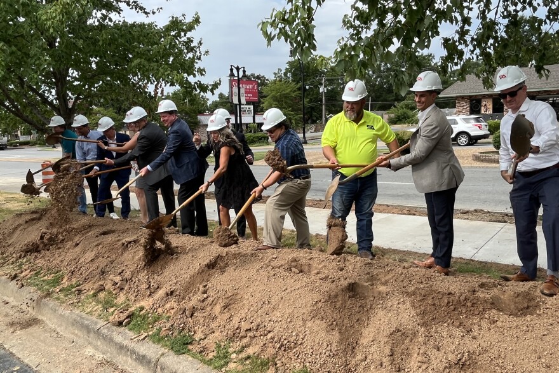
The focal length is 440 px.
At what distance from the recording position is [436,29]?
15.4 feet

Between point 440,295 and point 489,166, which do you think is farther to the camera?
point 489,166

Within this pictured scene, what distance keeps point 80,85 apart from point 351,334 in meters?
7.69

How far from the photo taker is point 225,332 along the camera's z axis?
10.3 ft

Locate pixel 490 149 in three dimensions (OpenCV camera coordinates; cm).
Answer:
(927, -162, 1939)

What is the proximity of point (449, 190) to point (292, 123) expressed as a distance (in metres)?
53.4

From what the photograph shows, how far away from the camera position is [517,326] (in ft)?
8.43

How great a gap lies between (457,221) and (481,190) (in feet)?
13.5

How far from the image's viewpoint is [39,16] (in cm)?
643

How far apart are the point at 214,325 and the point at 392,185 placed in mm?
9722

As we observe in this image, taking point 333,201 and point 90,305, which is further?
point 333,201

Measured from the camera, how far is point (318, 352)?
271cm

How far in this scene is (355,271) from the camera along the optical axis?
3.47m

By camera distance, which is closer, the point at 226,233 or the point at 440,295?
the point at 440,295

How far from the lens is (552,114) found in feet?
11.5

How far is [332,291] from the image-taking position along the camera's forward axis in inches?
122

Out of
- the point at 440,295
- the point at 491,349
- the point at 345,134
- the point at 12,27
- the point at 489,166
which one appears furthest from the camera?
the point at 489,166

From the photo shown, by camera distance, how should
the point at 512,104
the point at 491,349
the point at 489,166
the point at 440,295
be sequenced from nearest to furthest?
the point at 491,349
the point at 440,295
the point at 512,104
the point at 489,166

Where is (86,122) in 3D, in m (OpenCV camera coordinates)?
(-3.42, -1.13, 7.83)

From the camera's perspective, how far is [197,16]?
343 inches

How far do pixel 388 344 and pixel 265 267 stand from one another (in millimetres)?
1362

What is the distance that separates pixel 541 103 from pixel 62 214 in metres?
5.65

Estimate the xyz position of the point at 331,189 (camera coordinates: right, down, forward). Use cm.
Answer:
(51, 3, 428)
